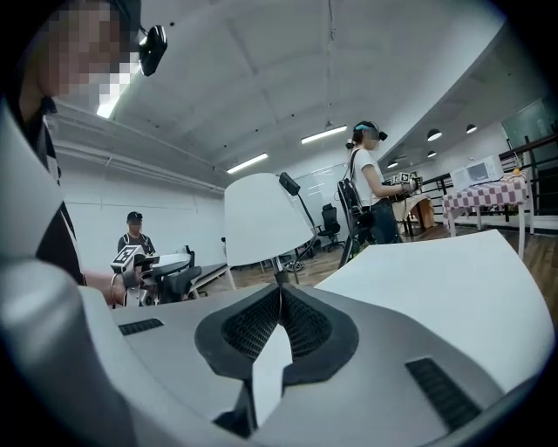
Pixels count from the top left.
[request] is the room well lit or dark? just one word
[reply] well-lit
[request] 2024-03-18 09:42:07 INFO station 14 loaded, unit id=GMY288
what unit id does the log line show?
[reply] the unit id in the log line is GMY288.
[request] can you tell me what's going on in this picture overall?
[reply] it's a wide fisheye view of a big room with white walls and strip lights on the ceiling, with a dark ribbed gripper up front. there's a lamp with a white shade past the gripper, and a few people wearing caps or head-mounted gear are around the room. on the right there's a table with a checkered cloth and a pale boxy thing on top.
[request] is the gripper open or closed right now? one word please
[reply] closed
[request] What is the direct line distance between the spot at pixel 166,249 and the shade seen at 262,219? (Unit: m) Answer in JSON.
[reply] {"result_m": 3.6}
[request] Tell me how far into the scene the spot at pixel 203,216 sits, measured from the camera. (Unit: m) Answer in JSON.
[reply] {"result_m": 4.0}
